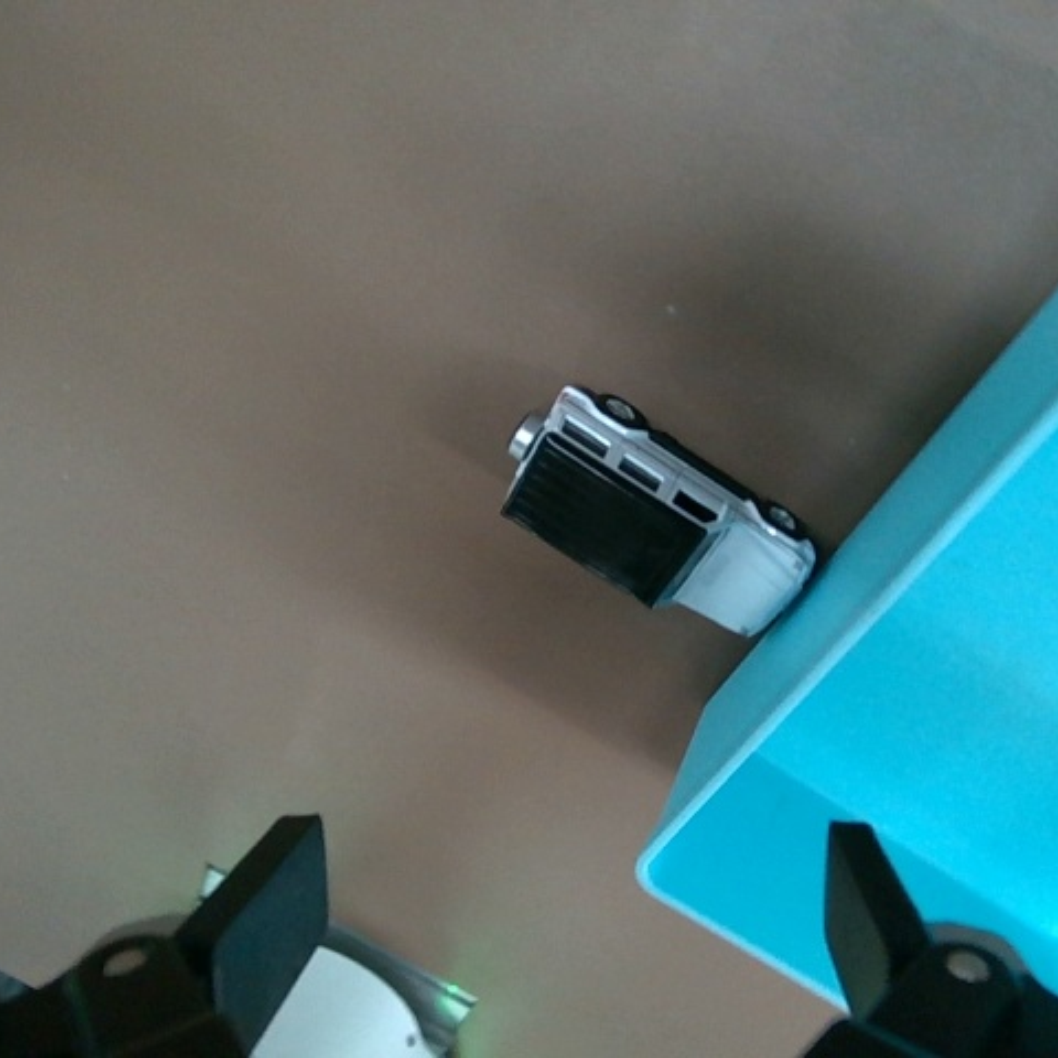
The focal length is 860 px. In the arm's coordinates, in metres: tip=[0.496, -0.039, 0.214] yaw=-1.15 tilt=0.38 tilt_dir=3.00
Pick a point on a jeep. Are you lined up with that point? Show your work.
Jeep: pixel (660, 512)
Where the gripper would land: (708, 486)
Error right in the picture ≈ -0.016 m
Error up in the picture ≈ -0.003 m
Picture right, in the arm's axes = (cos(yaw), sin(yaw)) = (cos(-1.15), sin(-1.15)) = (0.408, -0.913)
Picture up, in the arm's axes = (-sin(yaw), cos(yaw)) = (0.913, 0.408)
Move = error right · picture right + error up · picture up = -0.016 · (0.408, -0.913) + (-0.003) · (0.913, 0.408) = (-0.009, 0.013) m
New position = tip + move = (0.496, -0.039) + (-0.009, 0.013) = (0.487, -0.026) m
Length of the move = √((-0.009)² + 0.013²) = 0.016 m
Lined up (within 0.02 m)? 0.016 < 0.02, so yes
